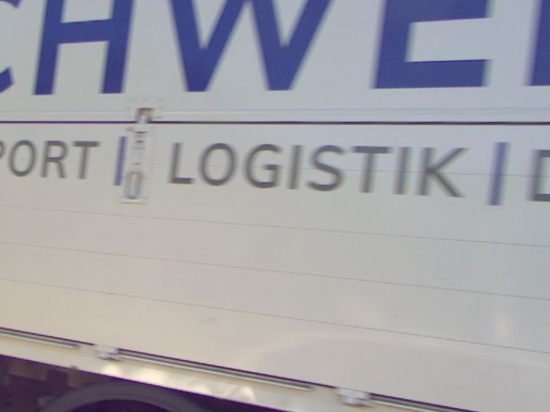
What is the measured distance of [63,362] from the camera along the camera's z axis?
2.93m

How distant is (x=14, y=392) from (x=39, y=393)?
17 cm

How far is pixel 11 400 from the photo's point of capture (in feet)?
11.3

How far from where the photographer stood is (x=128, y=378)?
2.83 metres

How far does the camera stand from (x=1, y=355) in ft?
9.92

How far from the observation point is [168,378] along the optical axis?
9.16ft

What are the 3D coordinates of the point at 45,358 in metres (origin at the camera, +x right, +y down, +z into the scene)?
(-0.93, 0.59, 2.97)

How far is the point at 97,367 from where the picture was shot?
2890 millimetres

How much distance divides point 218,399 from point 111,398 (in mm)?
455

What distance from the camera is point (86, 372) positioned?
2.89 metres

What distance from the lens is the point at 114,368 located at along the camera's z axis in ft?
9.46

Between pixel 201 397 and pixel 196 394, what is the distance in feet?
0.06

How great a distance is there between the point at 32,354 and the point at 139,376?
513 mm

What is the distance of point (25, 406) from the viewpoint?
338 centimetres

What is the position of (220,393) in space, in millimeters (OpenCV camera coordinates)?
(-194, 641, 2701)

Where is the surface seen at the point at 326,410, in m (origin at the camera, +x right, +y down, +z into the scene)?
(0.16, 0.65, 2.57)

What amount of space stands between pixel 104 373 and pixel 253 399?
611 mm

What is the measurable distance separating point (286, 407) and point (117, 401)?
0.69m
